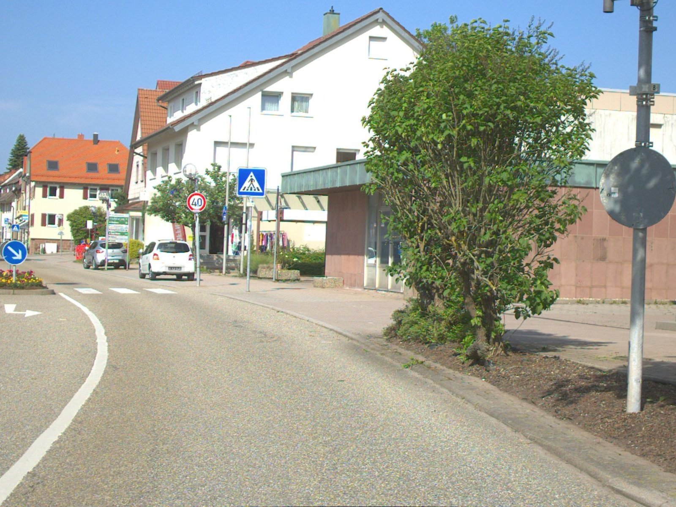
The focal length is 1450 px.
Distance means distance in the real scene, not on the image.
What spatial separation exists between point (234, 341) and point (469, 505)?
12260 millimetres

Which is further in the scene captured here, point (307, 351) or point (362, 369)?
point (307, 351)

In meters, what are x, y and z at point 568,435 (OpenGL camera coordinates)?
(1.69, -1.32, -10.61)

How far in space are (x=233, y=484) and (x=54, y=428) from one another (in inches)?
107

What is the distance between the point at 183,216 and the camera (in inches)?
2525

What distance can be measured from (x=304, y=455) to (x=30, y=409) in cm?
313

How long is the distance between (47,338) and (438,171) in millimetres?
6888

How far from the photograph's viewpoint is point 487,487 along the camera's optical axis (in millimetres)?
8610

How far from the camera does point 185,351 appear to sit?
60.3ft

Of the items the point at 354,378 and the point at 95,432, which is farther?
the point at 354,378

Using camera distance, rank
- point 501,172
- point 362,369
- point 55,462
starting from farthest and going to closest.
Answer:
point 362,369, point 501,172, point 55,462

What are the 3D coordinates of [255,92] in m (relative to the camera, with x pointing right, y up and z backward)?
(-3.90, 7.54, -68.34)

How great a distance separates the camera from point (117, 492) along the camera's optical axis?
835cm

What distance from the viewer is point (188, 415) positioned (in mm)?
11874

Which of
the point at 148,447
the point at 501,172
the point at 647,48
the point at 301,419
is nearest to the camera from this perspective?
the point at 148,447

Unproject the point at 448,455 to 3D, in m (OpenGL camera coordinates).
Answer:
(0.76, -1.38, -9.96)

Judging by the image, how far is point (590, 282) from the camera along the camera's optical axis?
3478cm

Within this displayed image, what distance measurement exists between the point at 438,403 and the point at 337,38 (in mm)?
57255

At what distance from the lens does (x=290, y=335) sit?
21.6 m

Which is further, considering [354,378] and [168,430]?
[354,378]

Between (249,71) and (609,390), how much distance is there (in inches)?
2307

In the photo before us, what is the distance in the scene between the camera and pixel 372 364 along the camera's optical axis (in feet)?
55.3

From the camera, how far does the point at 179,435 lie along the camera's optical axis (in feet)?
35.0
